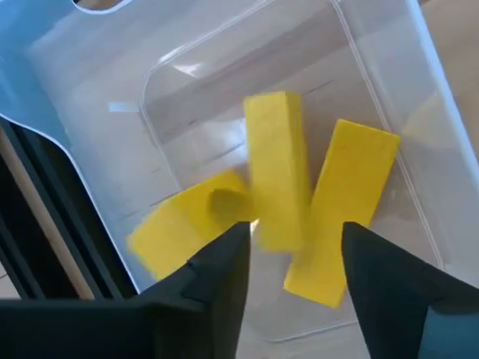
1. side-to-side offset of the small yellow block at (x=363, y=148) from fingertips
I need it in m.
0.031 m to the right
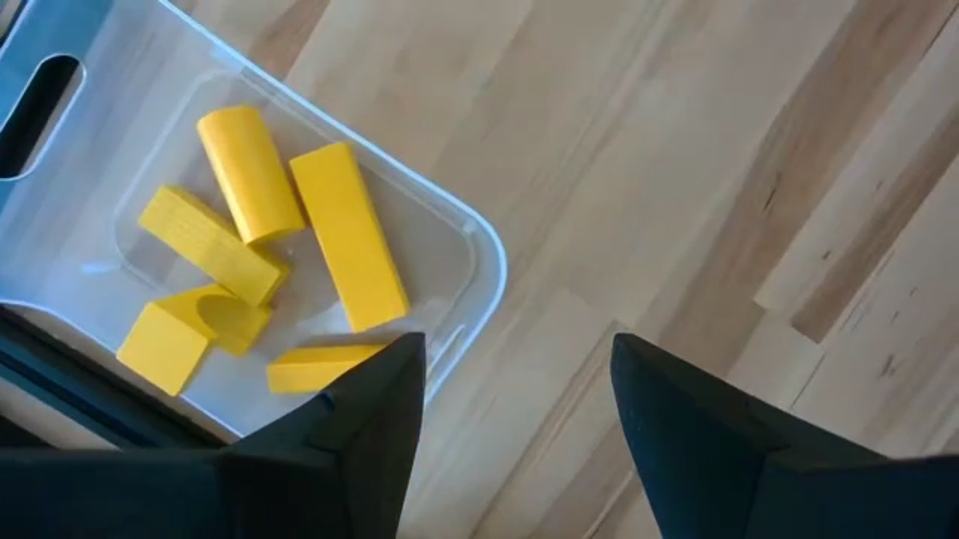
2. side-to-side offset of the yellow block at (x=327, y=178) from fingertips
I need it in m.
0.086 m to the left
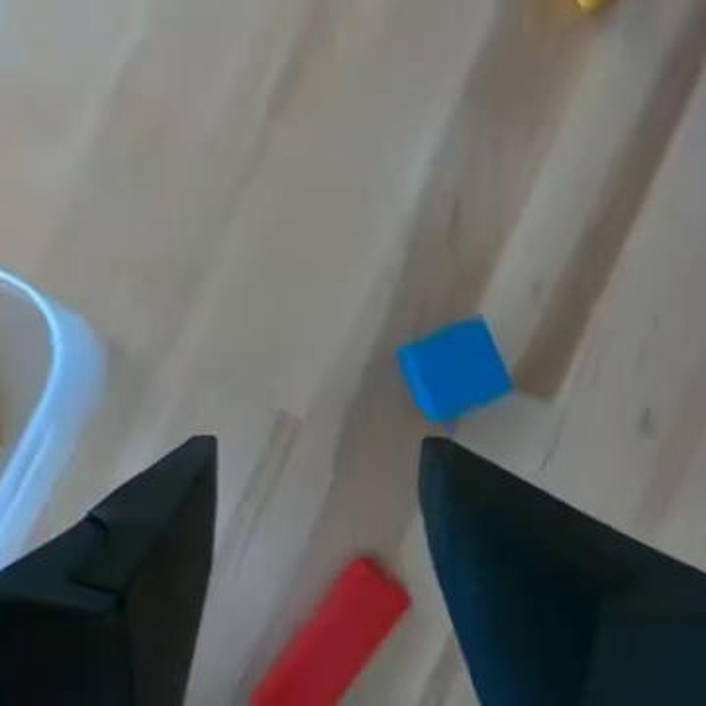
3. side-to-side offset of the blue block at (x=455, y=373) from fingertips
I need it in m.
0.059 m to the right
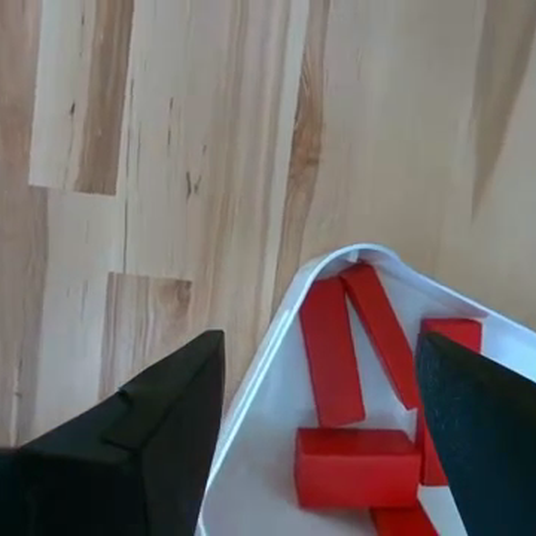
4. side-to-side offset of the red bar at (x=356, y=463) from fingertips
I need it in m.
0.026 m to the right
